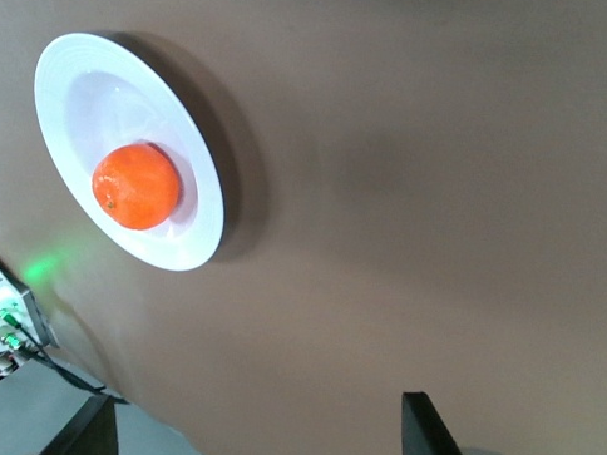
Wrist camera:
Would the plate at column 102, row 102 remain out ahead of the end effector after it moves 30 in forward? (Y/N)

N

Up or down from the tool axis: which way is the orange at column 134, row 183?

up

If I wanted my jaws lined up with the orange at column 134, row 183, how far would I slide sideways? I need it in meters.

0.115 m to the left

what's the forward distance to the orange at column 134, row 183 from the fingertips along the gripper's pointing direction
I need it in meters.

0.241 m

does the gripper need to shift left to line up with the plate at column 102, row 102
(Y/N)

Y

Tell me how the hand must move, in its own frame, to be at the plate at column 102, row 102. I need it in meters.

0.153 m to the left, then 0.135 m up, then 0.277 m forward

